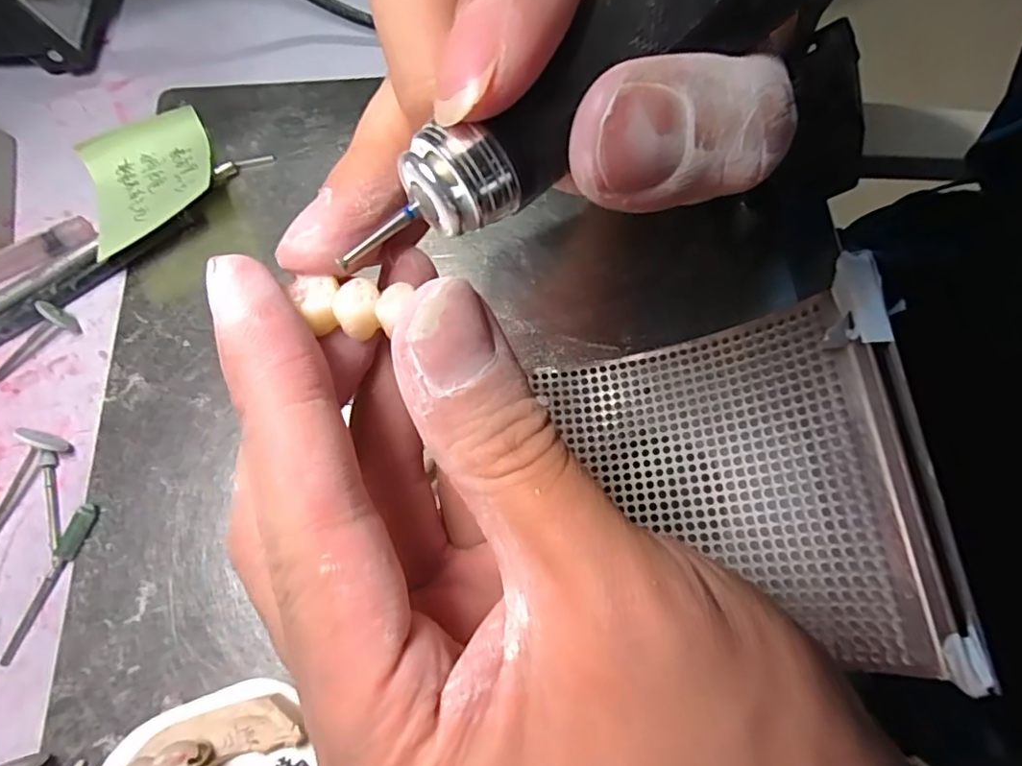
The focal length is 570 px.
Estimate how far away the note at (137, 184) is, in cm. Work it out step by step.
Edge pixels: (94, 199), (211, 158)
True size ≈ 5.1 cm
Apparent size = sqrt((211 - 94)^2 + (199 - 158)^2) = 124 px
Depth = focal length * true size / apparent size = 570 * 5.1 / 124 = 23.4 cm
